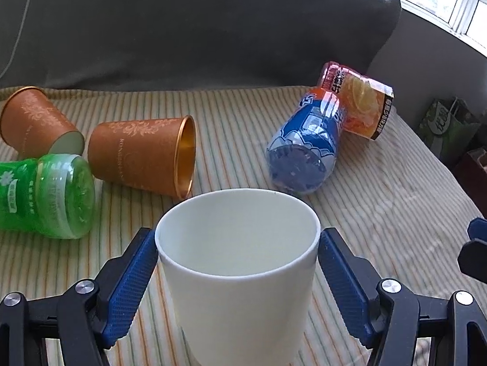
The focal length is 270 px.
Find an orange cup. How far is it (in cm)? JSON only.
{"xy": [146, 154], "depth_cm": 20.0}
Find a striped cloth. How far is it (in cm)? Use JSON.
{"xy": [397, 206], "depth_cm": 27.5}
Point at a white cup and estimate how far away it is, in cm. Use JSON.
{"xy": [237, 252], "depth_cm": 14.7}
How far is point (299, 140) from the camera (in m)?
0.232
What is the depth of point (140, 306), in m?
0.166
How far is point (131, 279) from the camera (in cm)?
8.4
